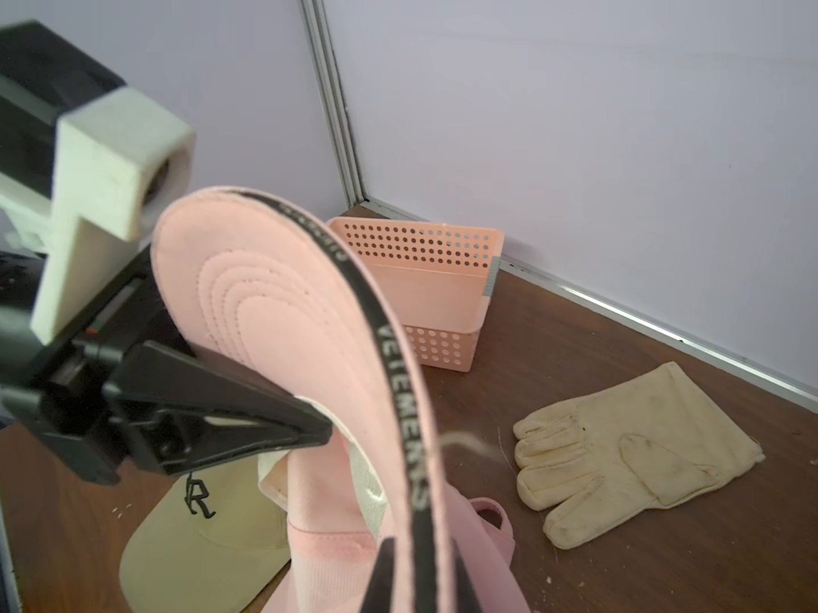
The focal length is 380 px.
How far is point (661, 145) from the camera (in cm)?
40.6
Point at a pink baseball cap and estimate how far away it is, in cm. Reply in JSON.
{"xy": [399, 597], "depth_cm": 5.5}
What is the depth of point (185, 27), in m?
0.512
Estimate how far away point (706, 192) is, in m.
0.401
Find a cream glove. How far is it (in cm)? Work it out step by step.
Pixel: (623, 450)
Edges: (518, 493), (722, 411)
Size in pixels = sqrt((722 - 518)^2 + (493 - 411)^2) = 220 px
True size ≈ 25.0 cm
Depth = focal length * true size / size in pixels = 380 * 25.0 / 220 = 43.2 cm
